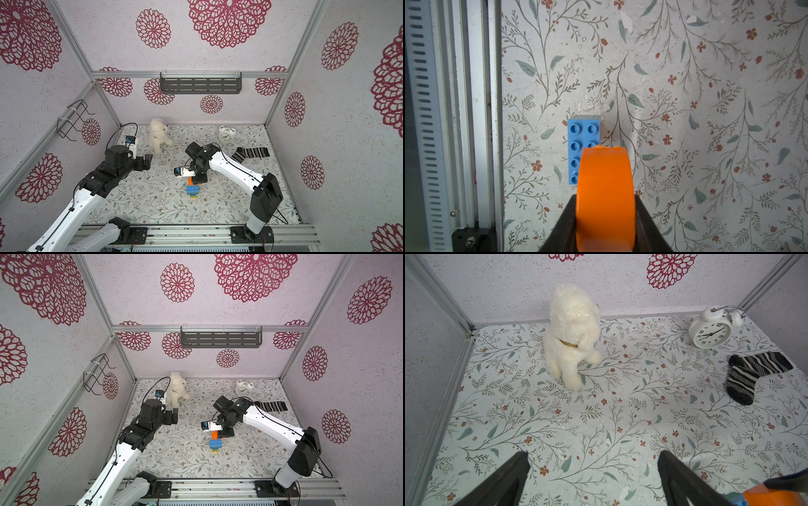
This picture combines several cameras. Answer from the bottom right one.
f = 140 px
1. From the fingertips, how far forward (along the gripper axis) is the white plush dog seen at column 573, row 337? (Unit: mm) A rough figure will do.
229
2. Which way is the white plush dog seen at column 573, row 337, left or right of the gripper jaws?
left
